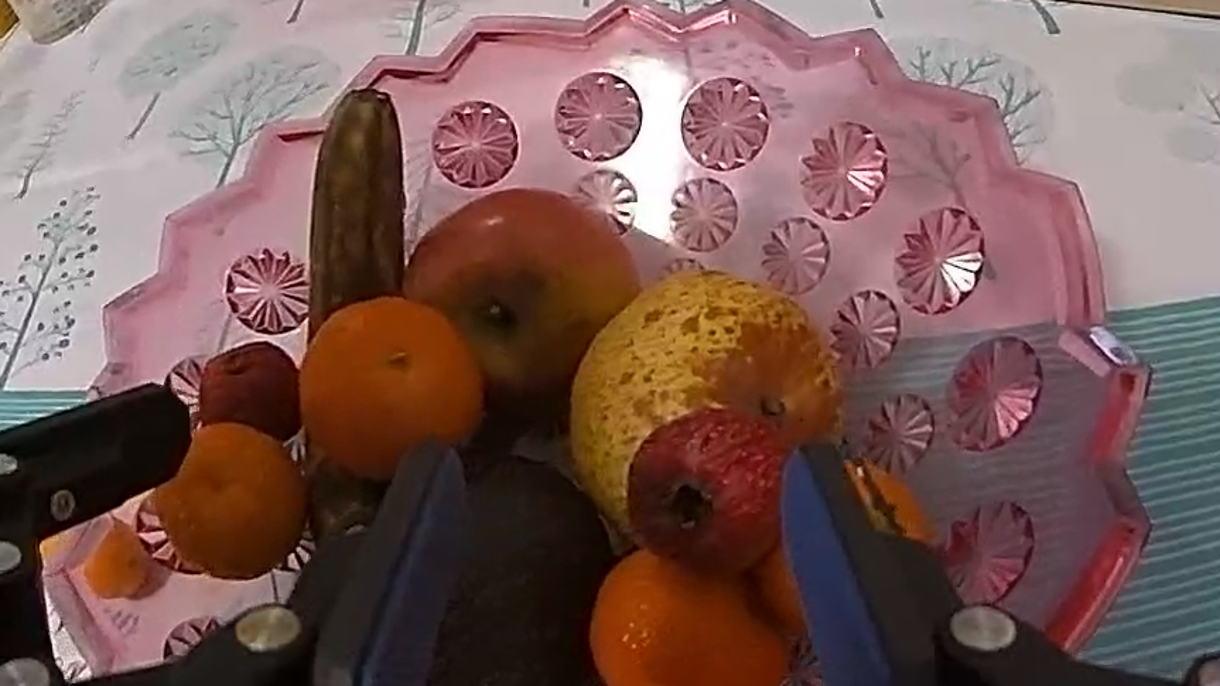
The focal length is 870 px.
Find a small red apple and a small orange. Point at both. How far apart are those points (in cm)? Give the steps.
Small red apple: at (707, 473), depth ~ 15.5 cm
Small orange: at (229, 511), depth ~ 18.7 cm
Difference in the image plane ~ 11.3 cm
Depth difference = 18.7 - 15.5 = 3.2 cm
Distance = sqrt(difference in the image plane**2 + depth difference**2) = sqrt(11.3**2 + 3.2**2) = 11.7 cm
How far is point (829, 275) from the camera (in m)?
0.249
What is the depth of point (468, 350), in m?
0.206
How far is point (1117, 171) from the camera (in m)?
0.282
